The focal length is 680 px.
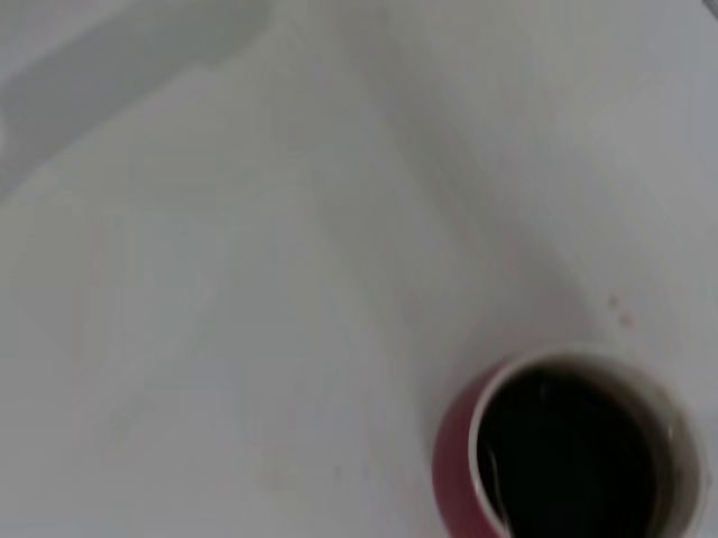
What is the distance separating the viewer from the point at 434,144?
0.367 metres

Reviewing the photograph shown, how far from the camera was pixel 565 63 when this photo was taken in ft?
1.262

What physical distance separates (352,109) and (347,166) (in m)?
0.035

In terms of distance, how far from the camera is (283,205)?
35.4 centimetres

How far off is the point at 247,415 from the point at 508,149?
0.634 ft

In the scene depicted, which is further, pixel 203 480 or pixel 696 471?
pixel 203 480

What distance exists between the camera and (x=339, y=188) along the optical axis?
35.7 centimetres

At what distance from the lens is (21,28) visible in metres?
0.391

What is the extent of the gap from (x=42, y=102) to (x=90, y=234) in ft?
0.285

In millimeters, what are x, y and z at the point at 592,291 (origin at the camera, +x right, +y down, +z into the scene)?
(112, 11, 339)

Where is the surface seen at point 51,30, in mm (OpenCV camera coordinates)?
(-180, -137, 391)

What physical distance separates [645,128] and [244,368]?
247 mm

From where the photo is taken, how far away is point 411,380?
0.322m

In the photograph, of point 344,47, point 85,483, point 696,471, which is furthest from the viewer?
point 344,47

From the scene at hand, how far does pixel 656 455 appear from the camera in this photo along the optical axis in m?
0.263

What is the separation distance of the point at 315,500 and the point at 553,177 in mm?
202

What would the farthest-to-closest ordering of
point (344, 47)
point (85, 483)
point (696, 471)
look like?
point (344, 47) > point (85, 483) > point (696, 471)

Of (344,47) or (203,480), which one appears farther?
(344,47)

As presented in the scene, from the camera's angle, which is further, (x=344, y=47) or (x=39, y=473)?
(x=344, y=47)

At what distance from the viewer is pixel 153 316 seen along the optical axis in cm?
33.2

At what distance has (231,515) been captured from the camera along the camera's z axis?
300 millimetres

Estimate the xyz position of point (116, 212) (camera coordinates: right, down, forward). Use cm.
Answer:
(-12.9, -3.0, 35.2)

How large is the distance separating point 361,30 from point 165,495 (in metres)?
0.268
